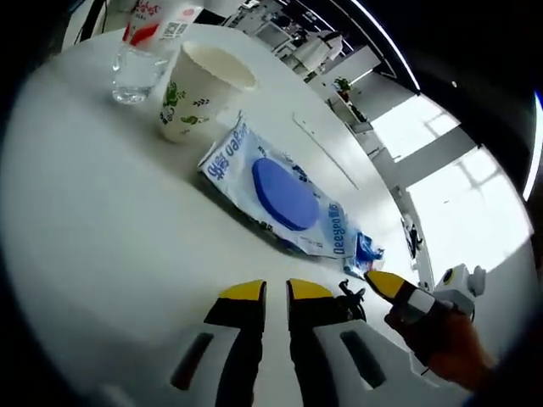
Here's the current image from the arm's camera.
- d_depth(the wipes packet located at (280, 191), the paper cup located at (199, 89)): 4.2 inches.
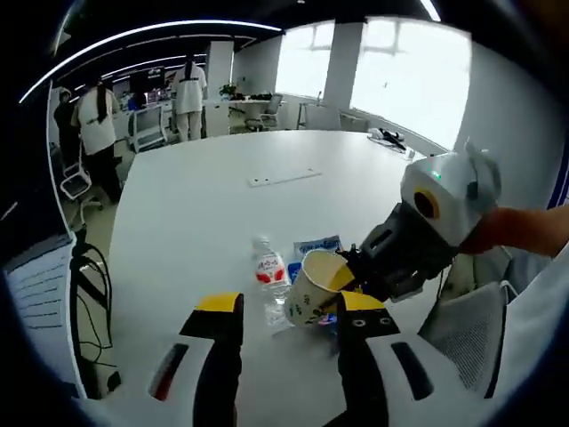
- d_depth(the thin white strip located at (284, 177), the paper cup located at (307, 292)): 18.3 inches.
